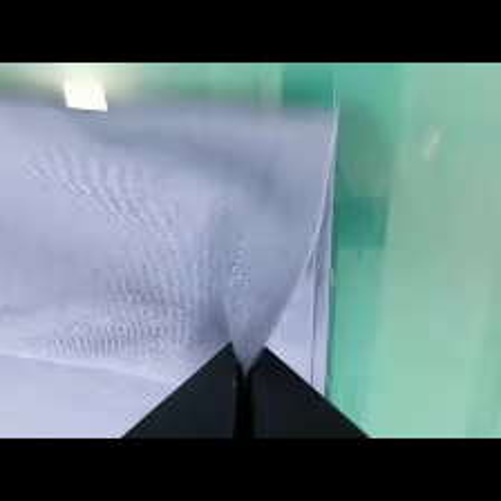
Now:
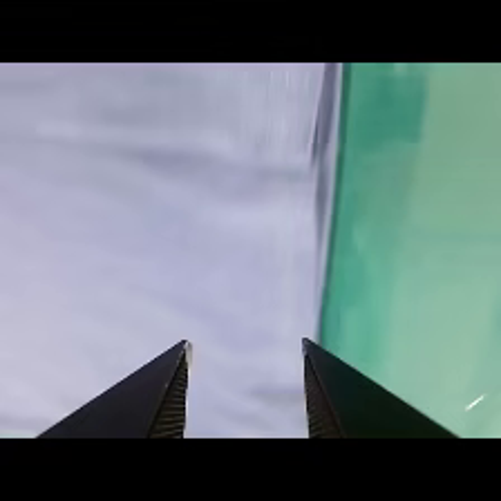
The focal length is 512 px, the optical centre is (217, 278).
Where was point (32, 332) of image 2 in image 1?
out of view
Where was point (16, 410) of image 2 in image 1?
out of view
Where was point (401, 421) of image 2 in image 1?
on the gripper
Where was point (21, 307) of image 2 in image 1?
out of view
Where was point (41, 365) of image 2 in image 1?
out of view
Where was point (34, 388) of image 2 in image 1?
out of view
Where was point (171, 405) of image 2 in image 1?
on the gripper
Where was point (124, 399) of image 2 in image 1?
on the gripper
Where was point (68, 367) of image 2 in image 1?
out of view
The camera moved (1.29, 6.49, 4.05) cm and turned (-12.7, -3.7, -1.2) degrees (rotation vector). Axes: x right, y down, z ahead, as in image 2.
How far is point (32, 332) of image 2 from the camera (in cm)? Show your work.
Same point in image 1: out of view, so can't triangulate
Depth: about 33.5 cm
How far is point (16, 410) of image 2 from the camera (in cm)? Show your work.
Same point in image 1: out of view, so can't triangulate
Depth: about 38.4 cm
